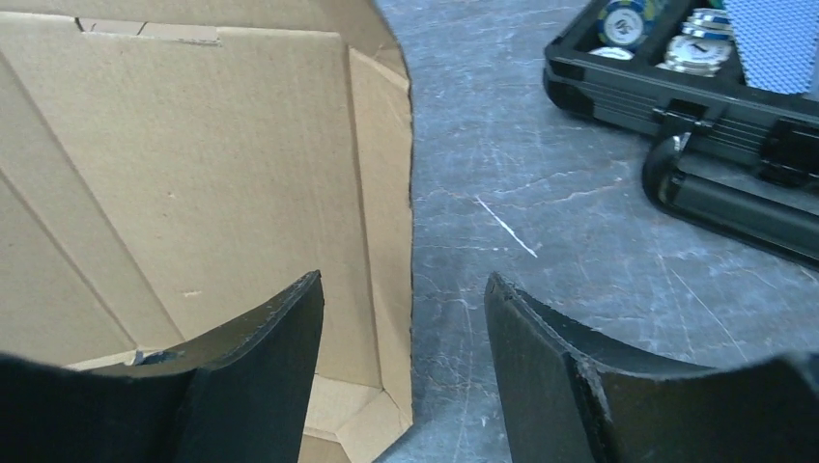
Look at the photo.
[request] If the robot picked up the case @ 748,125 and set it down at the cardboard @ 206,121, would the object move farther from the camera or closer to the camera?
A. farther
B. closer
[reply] B
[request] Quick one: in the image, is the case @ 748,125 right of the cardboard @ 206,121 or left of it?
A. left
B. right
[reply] B
